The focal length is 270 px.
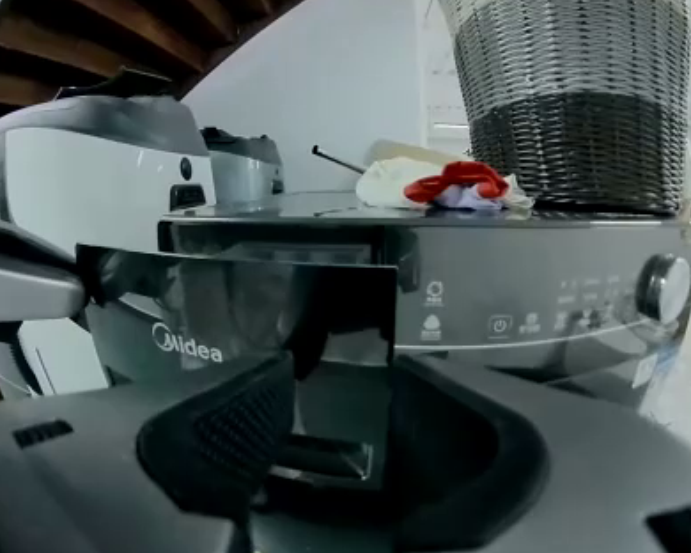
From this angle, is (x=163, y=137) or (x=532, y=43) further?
(x=163, y=137)

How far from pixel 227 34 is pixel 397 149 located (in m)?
1.26

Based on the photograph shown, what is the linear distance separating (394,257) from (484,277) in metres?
0.07

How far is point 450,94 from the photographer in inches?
142.65

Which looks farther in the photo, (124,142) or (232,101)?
(232,101)

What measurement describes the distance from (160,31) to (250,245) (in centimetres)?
155.8

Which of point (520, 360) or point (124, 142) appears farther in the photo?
point (124, 142)

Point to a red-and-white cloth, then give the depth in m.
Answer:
[450,188], 0.220 m

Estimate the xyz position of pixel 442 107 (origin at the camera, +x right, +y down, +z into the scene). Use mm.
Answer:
(1713, -2869, 3860)

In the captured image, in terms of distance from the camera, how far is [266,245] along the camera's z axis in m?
0.20

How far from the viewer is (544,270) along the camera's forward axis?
0.566ft

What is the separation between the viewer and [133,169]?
14.92 inches

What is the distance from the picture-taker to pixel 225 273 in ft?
0.35

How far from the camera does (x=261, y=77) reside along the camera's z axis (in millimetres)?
1295

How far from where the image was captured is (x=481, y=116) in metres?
0.33

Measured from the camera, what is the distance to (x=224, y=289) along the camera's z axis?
0.11 m

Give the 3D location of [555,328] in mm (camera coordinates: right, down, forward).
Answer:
(165, 48, 183)

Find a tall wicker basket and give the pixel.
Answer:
(574, 29)

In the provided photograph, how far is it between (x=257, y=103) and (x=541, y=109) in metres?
1.62

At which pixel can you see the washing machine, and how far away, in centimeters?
(548, 284), 17.5 centimeters
